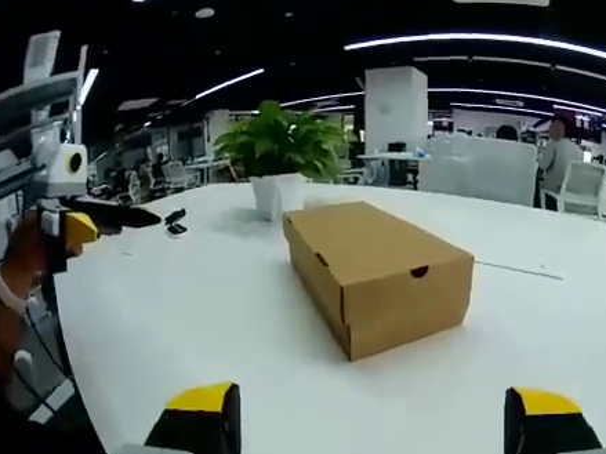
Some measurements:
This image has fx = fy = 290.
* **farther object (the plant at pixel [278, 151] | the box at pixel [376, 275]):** The plant
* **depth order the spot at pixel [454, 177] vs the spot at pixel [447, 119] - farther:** The spot at pixel [447, 119]
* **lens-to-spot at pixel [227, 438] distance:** 7.6 centimeters
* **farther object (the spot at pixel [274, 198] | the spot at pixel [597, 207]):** The spot at pixel [597, 207]
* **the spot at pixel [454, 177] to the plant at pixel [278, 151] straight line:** 75.5 centimeters
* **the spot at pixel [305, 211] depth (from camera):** 51.2 centimeters
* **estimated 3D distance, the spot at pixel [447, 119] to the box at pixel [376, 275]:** 597.5 centimeters
